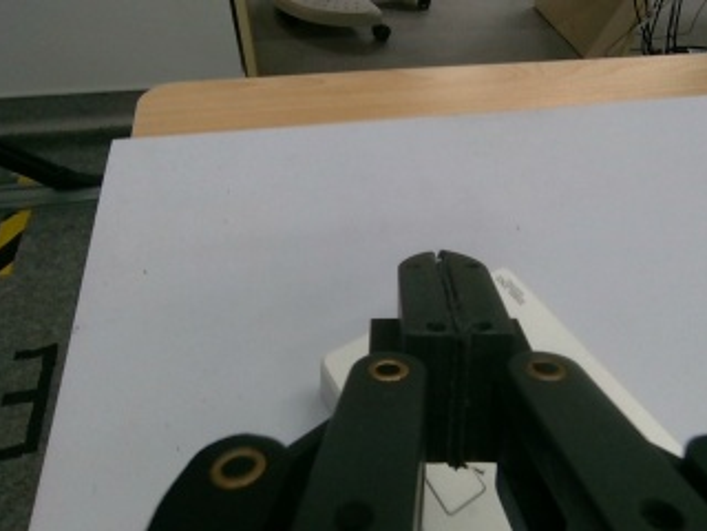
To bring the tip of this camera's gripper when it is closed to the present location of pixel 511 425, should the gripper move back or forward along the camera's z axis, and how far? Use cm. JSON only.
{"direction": "back", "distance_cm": 4.2}

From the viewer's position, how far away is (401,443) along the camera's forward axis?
0.057m

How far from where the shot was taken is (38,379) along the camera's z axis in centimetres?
86.3

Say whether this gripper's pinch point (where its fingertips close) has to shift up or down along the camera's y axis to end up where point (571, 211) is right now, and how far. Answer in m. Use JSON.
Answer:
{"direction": "up", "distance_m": 0.037}

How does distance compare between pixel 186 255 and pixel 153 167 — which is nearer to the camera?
pixel 186 255

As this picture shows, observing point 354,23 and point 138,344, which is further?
point 354,23

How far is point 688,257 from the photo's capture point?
229 millimetres

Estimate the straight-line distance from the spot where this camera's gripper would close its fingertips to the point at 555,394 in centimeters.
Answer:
5.0

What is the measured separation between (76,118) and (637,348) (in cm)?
149.0

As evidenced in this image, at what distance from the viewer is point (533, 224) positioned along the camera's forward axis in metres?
0.243

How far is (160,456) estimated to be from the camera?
0.169 meters

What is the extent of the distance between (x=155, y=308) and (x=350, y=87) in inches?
9.01

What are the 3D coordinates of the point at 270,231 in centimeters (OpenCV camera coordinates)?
(-4.0, -1.7, 23.7)

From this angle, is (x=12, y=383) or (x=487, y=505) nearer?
(x=487, y=505)

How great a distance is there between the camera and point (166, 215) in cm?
24.2

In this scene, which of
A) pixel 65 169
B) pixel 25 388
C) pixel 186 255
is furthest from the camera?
pixel 65 169

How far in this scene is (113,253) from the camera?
0.226 meters

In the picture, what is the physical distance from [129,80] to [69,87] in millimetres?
145

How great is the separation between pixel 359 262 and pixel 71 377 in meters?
0.123

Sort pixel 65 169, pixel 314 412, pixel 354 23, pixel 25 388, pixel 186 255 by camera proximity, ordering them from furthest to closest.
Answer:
pixel 354 23 → pixel 65 169 → pixel 25 388 → pixel 186 255 → pixel 314 412

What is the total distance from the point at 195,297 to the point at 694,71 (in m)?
0.444

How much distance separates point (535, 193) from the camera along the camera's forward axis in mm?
259

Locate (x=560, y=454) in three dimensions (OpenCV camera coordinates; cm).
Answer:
(2.4, 2.2, 5.5)

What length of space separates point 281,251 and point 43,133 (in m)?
1.382

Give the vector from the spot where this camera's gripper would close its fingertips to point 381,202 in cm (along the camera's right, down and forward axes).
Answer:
(-0.3, -4.0, 13.9)

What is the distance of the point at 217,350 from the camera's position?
0.641ft

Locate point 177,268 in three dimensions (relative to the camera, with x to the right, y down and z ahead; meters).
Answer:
(-0.078, 0.002, 0.222)
